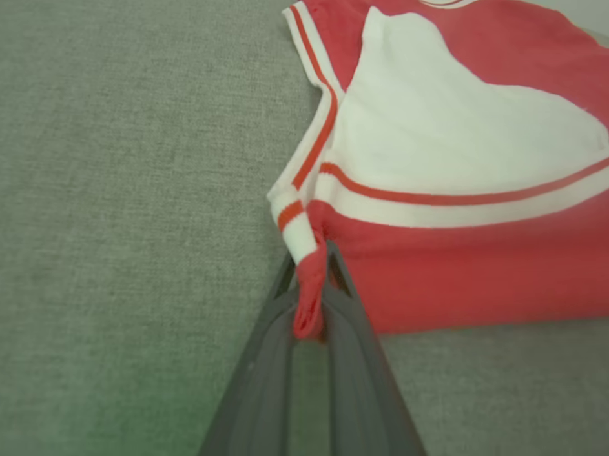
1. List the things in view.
red and white fabric, dark gripper, grey-green surface
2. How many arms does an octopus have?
eight
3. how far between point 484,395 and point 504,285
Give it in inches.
From point 484,395 to point 504,285 it is 1.6 in.
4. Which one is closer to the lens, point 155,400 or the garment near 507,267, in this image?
Looking at point 155,400 and the garment near 507,267, the camera sits closer to point 155,400.
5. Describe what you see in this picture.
A dark gripper reaches in from the bottom to the corner of a red and white piece of fabric lying on a grey-green surface.
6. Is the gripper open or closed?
The gripper is closed, or nearly so, with its tips together at the edge of the cloth.
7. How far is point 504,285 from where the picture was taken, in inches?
Judging by eye, point 504,285 is 4.7 in from the camera.
